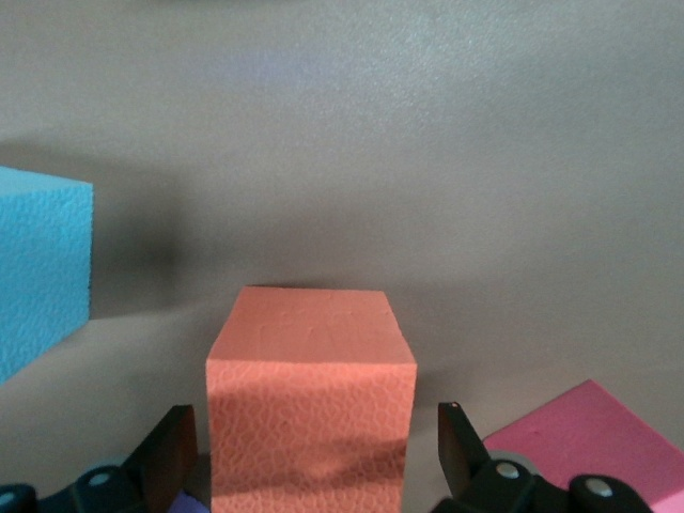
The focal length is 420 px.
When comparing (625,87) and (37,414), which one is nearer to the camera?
(625,87)

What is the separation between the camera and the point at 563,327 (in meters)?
0.18

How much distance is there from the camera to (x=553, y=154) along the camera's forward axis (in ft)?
0.54

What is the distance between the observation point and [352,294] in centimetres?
16.8

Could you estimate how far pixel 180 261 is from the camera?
6.59 inches

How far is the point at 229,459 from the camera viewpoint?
119 millimetres

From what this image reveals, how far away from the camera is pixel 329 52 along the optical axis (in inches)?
5.92

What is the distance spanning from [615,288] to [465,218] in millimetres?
76

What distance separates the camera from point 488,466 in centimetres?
10.6

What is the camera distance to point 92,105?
151mm

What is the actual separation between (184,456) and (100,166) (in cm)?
11.1

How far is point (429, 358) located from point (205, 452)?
112 millimetres

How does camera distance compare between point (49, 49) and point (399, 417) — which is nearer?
point (399, 417)

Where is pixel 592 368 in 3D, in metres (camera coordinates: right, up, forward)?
(0.114, -0.051, 0.189)

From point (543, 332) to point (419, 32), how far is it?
135 mm

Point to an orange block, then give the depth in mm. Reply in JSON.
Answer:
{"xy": [309, 412], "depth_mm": 117}

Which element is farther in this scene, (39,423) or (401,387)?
(39,423)

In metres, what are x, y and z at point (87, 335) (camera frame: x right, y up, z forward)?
(-0.109, -0.033, 0.174)
